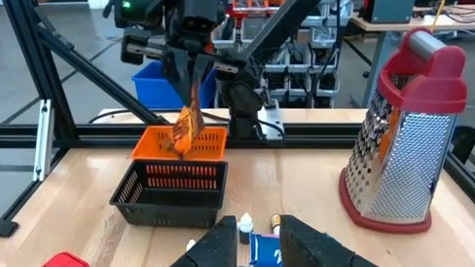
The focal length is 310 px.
Euclidean distance, fingertips → the black basket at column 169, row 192 in cm? Number only. 43.0
To get my fingers lined up with the grater at column 390, row 173, which way and how far do I move sideways in cm? Number only. Positive means right. 20.1
Along the gripper's pointing direction, would the grater at column 390, row 173 lie beyond a 50 cm advance? Reply YES or NO. NO
